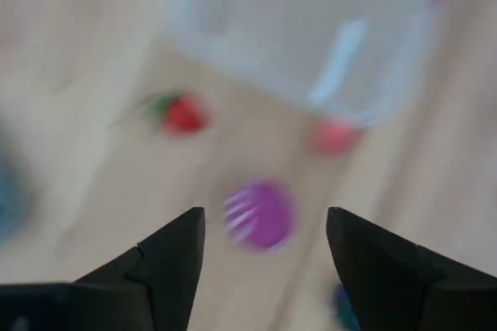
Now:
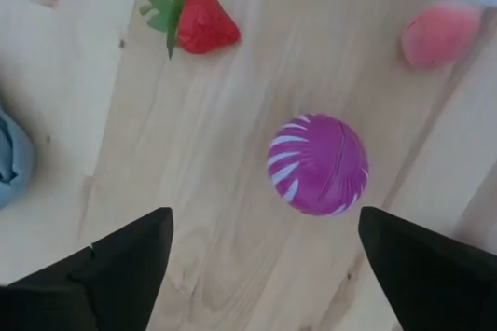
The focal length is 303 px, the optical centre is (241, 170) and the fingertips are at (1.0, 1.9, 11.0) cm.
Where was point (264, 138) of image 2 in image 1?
[222, 195]
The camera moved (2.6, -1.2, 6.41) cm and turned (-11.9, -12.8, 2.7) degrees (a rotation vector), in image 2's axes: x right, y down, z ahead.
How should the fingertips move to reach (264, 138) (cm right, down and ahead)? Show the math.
In image 1: (222, 195)
Lens distortion: small
Corrected for the turn = (222, 195) rotated by (11.9, 12.8, -2.7) degrees = (290, 131)
Disparity in x = 290 - 264 = 26 px
Pixels from centre = 290 - 241 = 49 px
Depth = (focal length · move right - pixels from centre · move ahead) / disparity = (303 · 2.6 - 49 · 6.41) / 26 = (787.8 - 314.09) / 26 = 473.71 / 26 = 18.2 cm
Right of the camera = (x - centre x) · depth / focal length = (264 - 241) · 18.2 / 303 = 1.4 cm
Down from the camera = (y - centre y) · depth / focal length = (138 - 170) · 18.2 / 303 = -1.9 cm
Offset = (right, down, depth) - fingertips = (1.4, -1.9, 18.2) - (1.0, 1.9, 11.0) = (0.4, -3.8, 7.2) cm
Is that point where the fingertips would close? no
